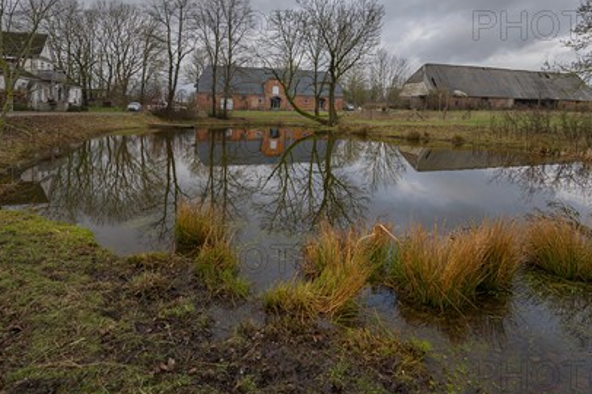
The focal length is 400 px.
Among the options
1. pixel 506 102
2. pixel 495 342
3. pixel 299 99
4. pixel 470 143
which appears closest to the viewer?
pixel 495 342

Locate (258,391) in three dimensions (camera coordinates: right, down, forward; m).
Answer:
(-0.27, 1.46, 3.10)

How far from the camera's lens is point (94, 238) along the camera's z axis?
687 cm

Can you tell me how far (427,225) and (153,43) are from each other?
41928 mm

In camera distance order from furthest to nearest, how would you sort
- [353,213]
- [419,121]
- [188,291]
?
[419,121] → [353,213] → [188,291]

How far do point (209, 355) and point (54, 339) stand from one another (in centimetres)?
130

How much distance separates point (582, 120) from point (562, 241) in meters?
18.4

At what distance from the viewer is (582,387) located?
3.30m

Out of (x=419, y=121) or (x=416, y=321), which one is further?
(x=419, y=121)

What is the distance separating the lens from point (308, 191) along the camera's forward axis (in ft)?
37.9

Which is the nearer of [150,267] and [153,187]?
[150,267]

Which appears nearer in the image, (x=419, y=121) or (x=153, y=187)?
(x=153, y=187)

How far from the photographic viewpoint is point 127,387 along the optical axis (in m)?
3.06

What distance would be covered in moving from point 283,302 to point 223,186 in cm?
818

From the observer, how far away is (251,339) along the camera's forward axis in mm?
3901

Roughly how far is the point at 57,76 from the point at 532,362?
154ft

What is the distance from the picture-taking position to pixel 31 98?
3602cm

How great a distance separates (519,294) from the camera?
510 centimetres

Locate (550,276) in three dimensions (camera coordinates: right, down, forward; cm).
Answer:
(360, 111, 545)

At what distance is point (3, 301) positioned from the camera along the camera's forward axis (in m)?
4.19

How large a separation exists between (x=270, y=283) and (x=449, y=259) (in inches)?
89.9

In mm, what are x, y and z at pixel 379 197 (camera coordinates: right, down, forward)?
(2315, 1, 10775)

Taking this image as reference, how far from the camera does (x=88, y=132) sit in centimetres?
2576
